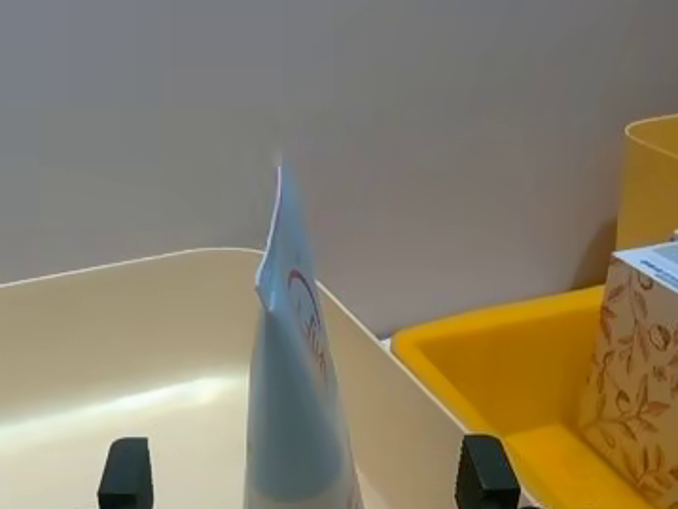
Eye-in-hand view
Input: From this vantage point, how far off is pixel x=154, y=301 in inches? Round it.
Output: about 15 in
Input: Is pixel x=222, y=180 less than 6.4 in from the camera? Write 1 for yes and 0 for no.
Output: 0
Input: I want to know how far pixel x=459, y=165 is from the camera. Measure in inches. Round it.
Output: about 18 in
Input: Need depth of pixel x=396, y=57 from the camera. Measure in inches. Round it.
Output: about 16 in
